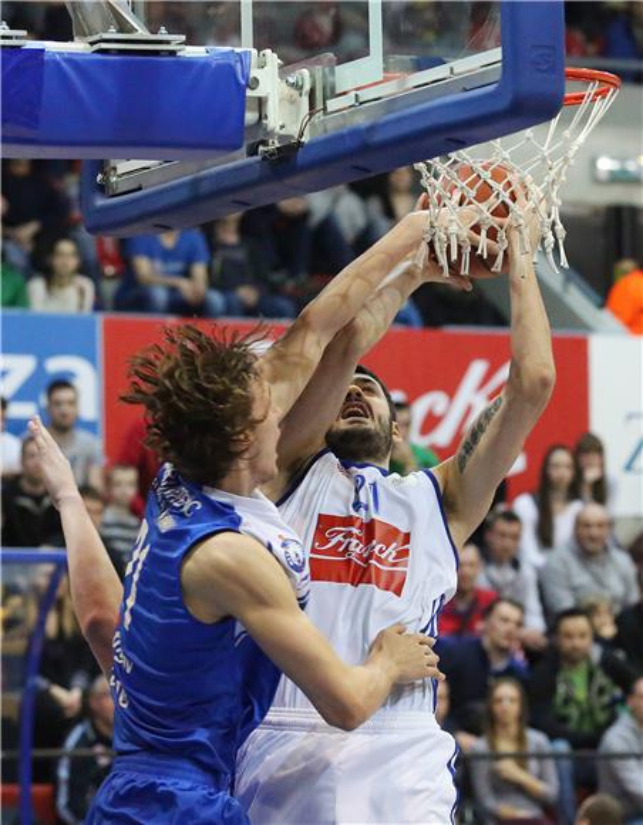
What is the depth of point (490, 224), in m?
6.450
